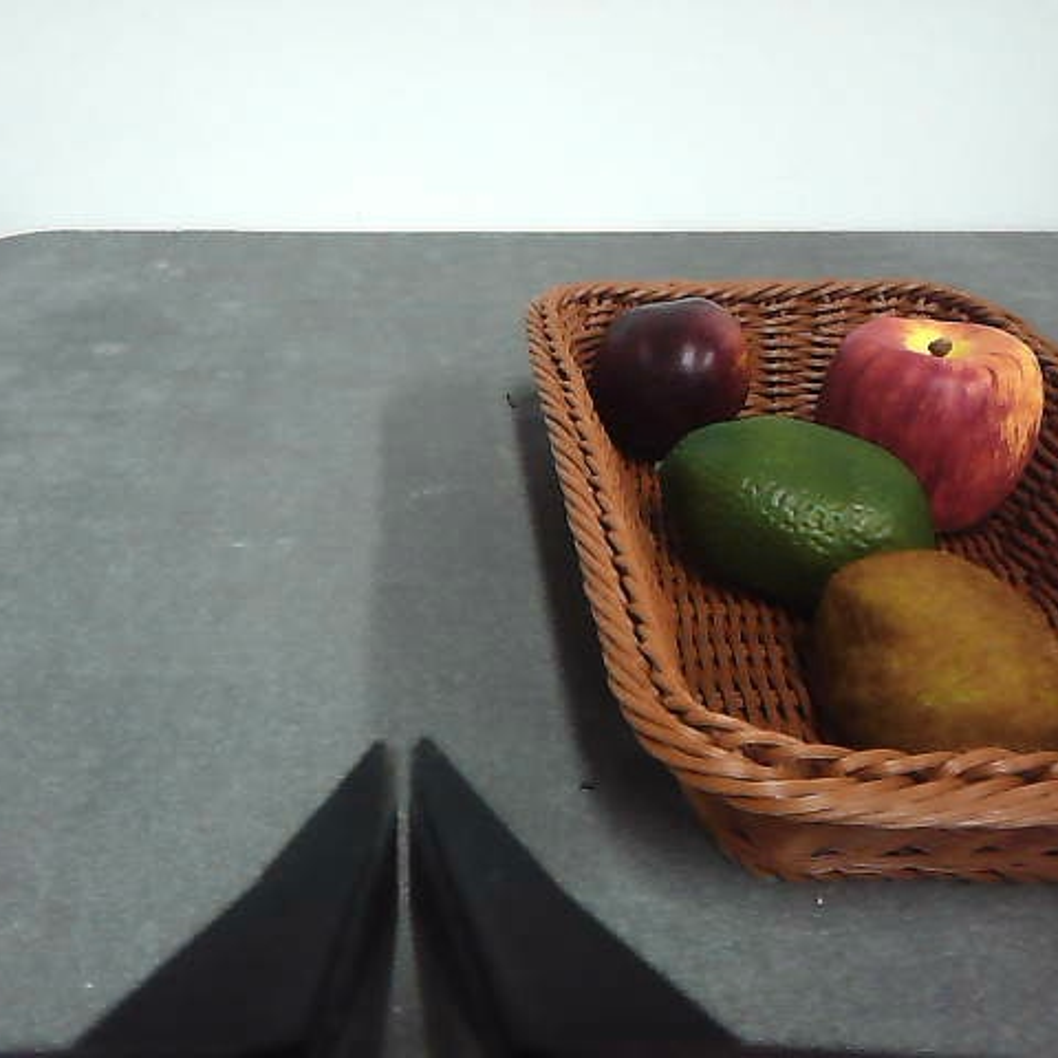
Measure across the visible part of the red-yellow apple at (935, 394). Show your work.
Real span ≈ 7.1 cm
Edges: (861, 327), (1021, 472)
Apparent span = √((1021 − 861)² + (472 − 327)²) = 216 px
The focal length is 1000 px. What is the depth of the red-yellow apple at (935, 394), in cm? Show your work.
Distance = focal length × real span ÷ apparent span = 1000 × 7.1 ÷ 216 = 32.9 cm
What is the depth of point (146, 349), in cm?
52.9
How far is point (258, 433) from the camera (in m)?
0.448
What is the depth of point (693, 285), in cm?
42.9
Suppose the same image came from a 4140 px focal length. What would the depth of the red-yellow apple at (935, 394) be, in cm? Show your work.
Distance = focal length × real span ÷ apparent span = 4140 × 7.1 ÷ 216 = 136.1 cm
